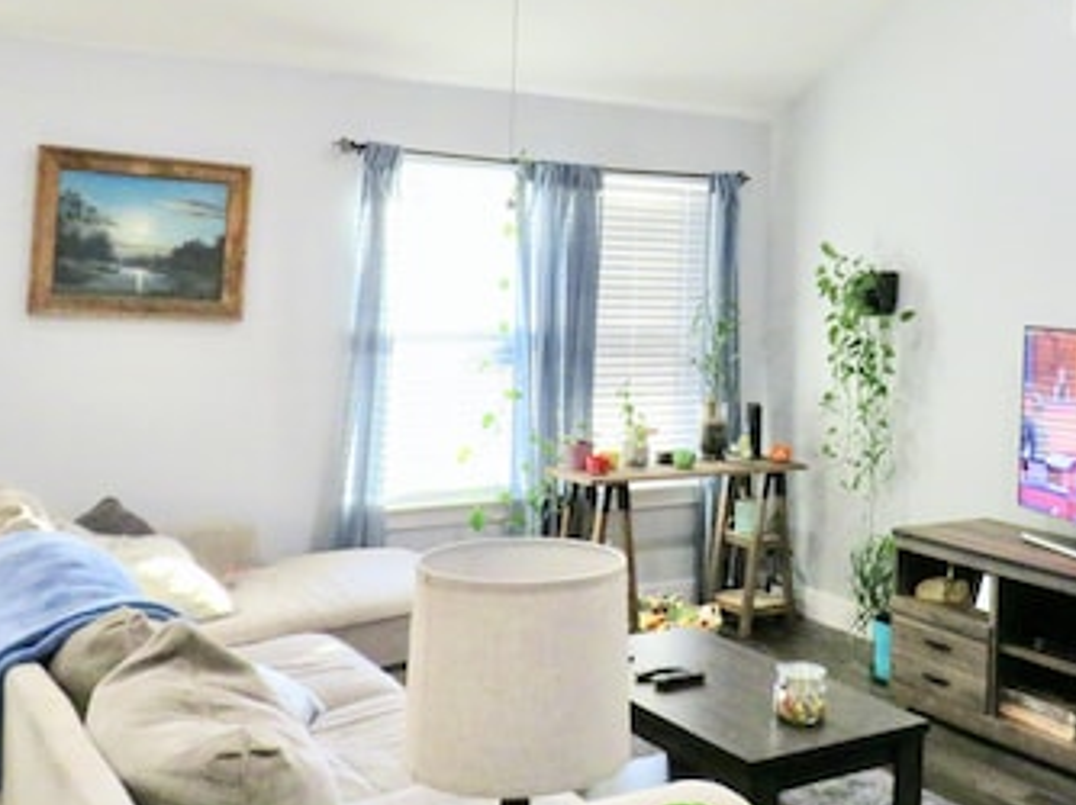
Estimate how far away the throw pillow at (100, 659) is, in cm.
226.4
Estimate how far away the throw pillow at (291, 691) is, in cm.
319.5
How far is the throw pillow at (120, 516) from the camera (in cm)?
439.1
